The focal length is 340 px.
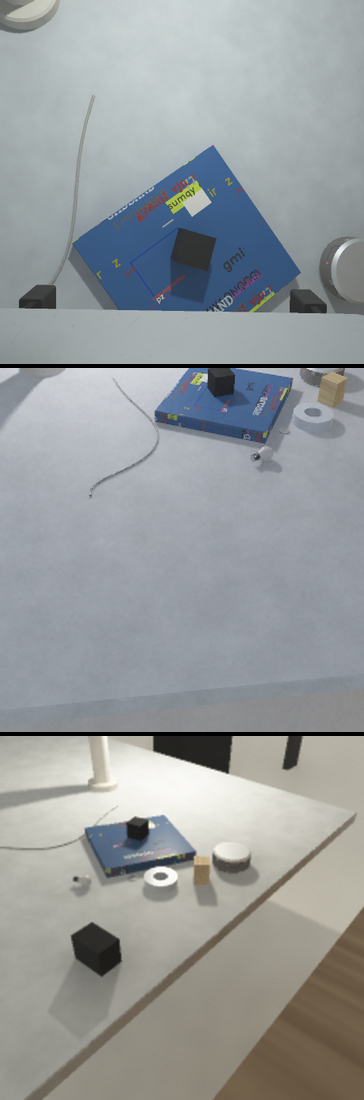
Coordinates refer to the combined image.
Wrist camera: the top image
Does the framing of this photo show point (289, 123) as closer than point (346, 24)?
Yes

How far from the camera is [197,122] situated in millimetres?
452

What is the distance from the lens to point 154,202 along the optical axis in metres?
0.409

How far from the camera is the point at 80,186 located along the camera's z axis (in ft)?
1.365

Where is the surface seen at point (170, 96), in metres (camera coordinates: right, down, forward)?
(-0.016, -0.114, 0.448)

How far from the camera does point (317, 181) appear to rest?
47.8 centimetres

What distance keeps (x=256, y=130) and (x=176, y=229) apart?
0.178 metres

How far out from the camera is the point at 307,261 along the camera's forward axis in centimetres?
46.5

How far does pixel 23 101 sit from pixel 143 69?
0.155m

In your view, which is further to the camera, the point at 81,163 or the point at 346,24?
the point at 346,24

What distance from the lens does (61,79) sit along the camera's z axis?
42.3 centimetres

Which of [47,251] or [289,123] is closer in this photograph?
[47,251]

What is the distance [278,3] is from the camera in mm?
491

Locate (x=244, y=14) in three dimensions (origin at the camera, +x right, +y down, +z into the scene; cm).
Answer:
(8.8, -23.6, 47.9)

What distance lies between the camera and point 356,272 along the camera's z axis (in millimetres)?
439

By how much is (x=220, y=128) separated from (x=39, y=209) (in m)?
0.252

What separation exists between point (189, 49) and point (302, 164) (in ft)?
0.733

